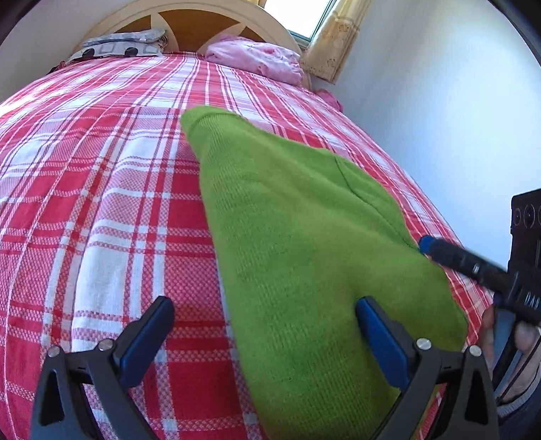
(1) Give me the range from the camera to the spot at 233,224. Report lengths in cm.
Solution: I'd say 10.7 cm.
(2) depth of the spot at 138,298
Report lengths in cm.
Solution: It's roughly 9.8 cm from the lens.
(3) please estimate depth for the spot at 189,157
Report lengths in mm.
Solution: Roughly 208 mm.
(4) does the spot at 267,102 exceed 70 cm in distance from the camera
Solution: no
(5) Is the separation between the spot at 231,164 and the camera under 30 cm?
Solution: yes
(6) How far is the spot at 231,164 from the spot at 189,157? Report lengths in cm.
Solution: My estimate is 10.2 cm.
